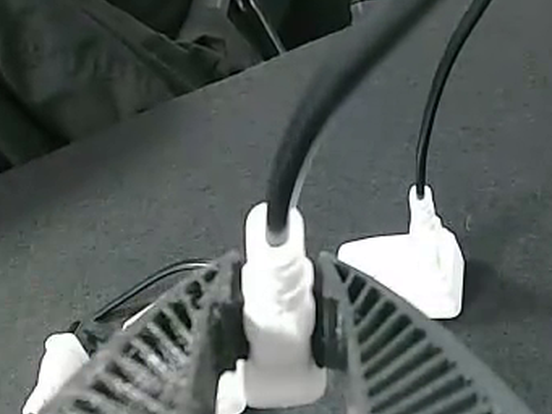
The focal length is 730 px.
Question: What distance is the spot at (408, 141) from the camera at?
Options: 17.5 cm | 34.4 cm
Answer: 34.4 cm

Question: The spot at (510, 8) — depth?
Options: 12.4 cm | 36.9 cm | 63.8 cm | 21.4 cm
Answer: 36.9 cm

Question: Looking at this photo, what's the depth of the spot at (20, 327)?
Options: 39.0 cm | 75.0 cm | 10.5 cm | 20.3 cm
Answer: 39.0 cm

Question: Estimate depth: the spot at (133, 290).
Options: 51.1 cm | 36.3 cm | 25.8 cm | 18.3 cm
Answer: 36.3 cm

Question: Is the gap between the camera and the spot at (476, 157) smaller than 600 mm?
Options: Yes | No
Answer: Yes

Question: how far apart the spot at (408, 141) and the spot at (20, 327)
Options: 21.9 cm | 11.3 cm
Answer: 21.9 cm

